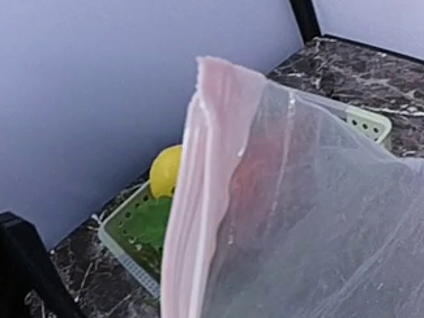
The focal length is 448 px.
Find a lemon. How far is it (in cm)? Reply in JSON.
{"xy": [164, 169], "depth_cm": 47.6}
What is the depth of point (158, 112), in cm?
71.3
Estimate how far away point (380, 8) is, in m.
0.62
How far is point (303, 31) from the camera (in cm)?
79.5
